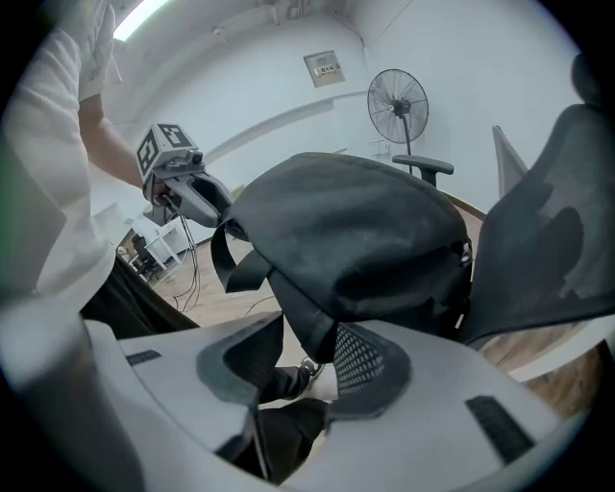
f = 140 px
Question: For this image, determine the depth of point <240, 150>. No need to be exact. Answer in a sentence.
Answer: The distance from the camera to point <240, 150> is 193cm.

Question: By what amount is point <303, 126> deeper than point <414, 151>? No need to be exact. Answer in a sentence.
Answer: Taking point <414, 151> as the reference, point <303, 126> is farther away by 34cm.

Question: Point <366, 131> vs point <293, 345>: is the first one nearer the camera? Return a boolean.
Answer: false

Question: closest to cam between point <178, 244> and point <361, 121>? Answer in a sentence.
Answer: Of point <361, 121> and point <178, 244>, the one nearer the lens is point <361, 121>.

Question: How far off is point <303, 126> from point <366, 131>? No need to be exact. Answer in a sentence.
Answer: As the crow flies, point <366, 131> to point <303, 126> is 98cm.

